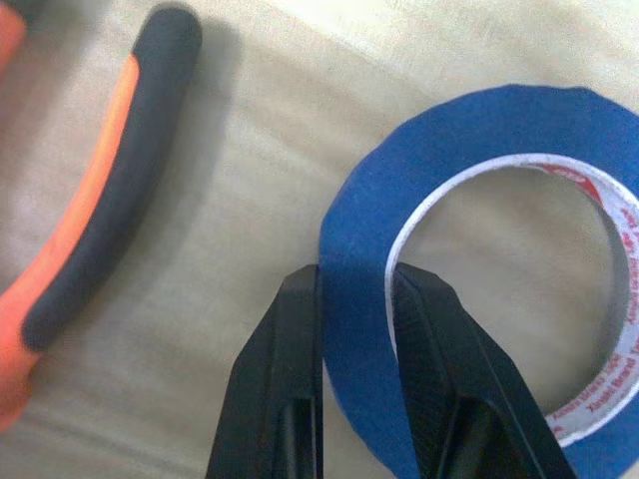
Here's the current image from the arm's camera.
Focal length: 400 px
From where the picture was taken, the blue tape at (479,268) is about 11.3 cm away.
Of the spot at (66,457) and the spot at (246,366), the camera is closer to the spot at (246,366).
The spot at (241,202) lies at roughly 10.1 cm from the camera.
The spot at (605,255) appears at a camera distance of 11.9 cm.
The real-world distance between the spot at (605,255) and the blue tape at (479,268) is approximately 4.2 cm.
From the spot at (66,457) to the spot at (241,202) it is 7.6 cm.
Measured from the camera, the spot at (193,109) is 9.9 cm away.
